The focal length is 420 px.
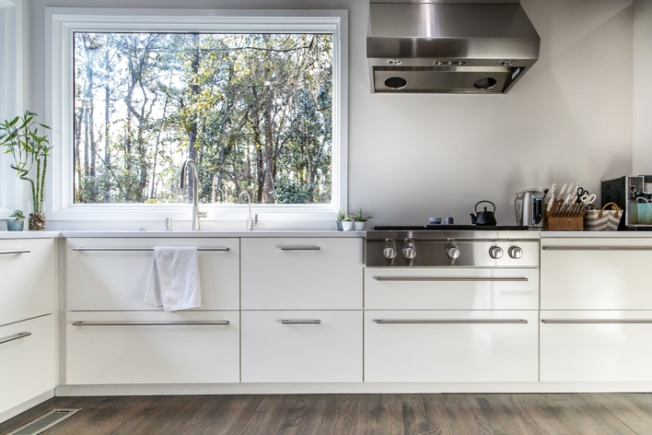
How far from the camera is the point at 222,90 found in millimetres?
2717

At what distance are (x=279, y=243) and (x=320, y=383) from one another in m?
0.77

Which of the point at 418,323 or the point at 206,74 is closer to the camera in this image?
the point at 418,323

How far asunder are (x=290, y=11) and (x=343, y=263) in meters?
1.64

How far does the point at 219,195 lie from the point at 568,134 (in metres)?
2.26

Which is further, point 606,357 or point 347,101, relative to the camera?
point 347,101

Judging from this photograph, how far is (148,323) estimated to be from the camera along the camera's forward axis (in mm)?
2088

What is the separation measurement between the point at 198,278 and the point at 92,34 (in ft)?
6.07

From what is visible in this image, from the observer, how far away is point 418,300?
210 centimetres

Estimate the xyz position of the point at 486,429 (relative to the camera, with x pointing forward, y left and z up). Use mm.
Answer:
(1797, -695, -918)

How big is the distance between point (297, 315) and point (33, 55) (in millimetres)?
2330

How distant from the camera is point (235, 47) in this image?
271cm

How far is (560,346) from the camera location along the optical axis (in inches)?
82.4

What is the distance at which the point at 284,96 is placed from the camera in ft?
8.93

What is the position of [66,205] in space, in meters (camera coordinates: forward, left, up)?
(2.65, 1.65, 0.07)

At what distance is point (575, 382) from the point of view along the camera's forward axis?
6.98ft

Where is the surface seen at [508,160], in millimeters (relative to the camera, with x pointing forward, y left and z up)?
(2617, -1152, 357)

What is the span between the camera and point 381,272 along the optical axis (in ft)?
6.91

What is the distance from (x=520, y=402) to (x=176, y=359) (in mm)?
1736

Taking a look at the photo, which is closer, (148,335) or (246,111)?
(148,335)

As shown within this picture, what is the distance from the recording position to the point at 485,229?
2.08 meters
